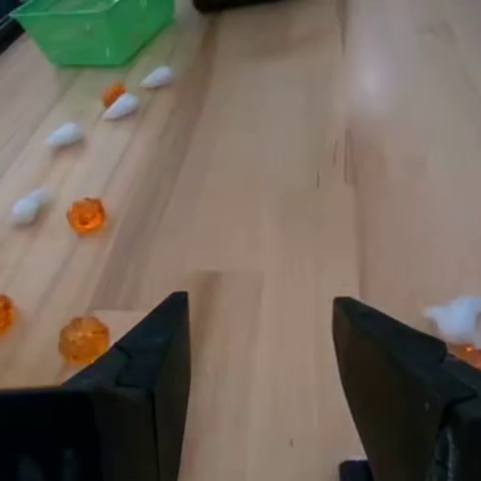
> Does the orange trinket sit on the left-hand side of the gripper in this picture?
Yes
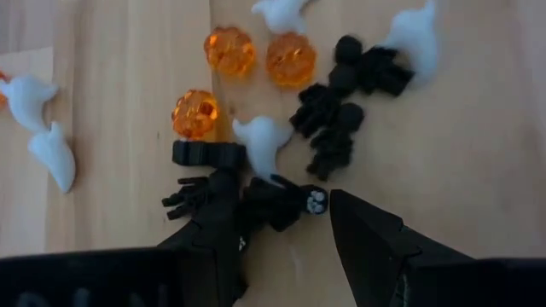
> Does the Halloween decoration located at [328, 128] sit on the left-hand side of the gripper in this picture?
No
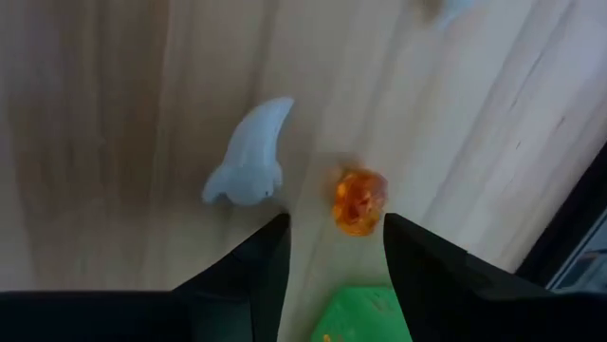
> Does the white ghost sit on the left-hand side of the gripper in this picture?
Yes
